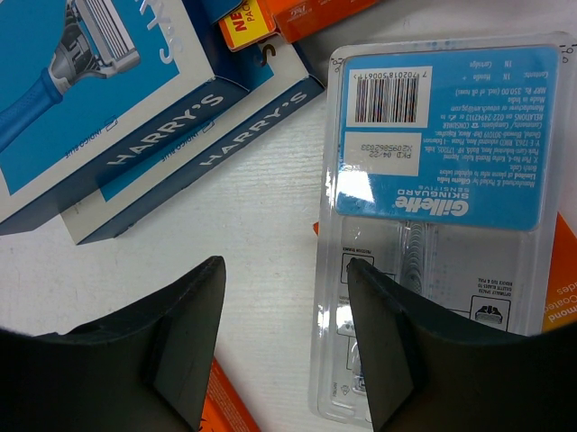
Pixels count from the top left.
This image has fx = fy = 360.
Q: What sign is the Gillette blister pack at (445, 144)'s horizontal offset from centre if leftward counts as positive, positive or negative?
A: Negative
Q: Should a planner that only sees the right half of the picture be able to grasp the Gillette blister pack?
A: Yes
